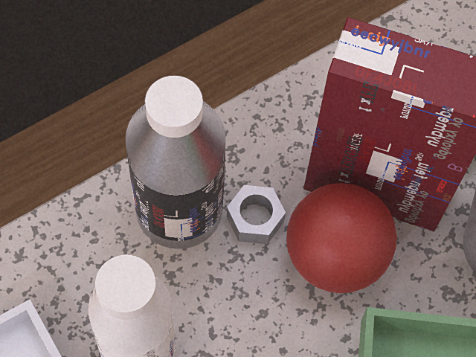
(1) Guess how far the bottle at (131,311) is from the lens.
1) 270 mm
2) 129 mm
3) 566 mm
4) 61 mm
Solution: 3) 566 mm
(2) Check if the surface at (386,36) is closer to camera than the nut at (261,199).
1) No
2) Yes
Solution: 2) Yes
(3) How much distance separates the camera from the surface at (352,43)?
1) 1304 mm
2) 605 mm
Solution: 2) 605 mm
